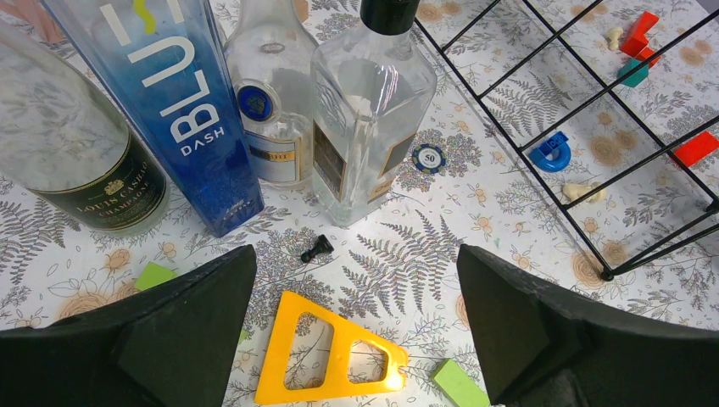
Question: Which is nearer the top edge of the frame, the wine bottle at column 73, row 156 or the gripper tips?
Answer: The wine bottle at column 73, row 156 is nearer the top of the frame than the gripper tips.

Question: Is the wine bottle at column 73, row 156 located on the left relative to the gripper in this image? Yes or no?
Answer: Yes.

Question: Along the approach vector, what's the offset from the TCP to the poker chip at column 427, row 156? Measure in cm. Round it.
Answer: The poker chip at column 427, row 156 is 24 centimetres ahead.

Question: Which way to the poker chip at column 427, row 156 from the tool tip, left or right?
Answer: Right, that's it.

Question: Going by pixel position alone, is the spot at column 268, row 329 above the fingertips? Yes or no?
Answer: No.

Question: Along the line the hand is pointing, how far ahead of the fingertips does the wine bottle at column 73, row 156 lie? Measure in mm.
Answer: The wine bottle at column 73, row 156 is 96 millimetres ahead.

